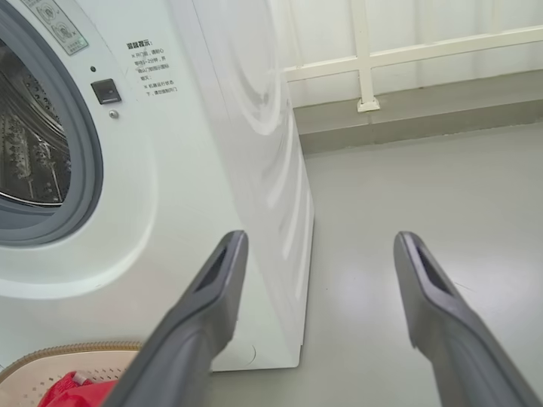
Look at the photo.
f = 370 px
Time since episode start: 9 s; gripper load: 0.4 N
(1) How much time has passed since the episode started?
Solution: 9 s have passed since the episode started.
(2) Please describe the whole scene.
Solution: A white front-loading washing machine stands on a smooth grey floor, with a basket holding something red in front of it. Behind it, a white railing is fixed to a low ledge. Two grey gripper fingers reach in from the bottom of the view.
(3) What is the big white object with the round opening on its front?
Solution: A front-loading washing machine.
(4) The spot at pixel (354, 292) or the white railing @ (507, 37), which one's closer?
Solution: The spot at pixel (354, 292).
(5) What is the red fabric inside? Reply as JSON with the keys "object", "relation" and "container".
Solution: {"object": "red fabric", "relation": "in", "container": "beige basket"}
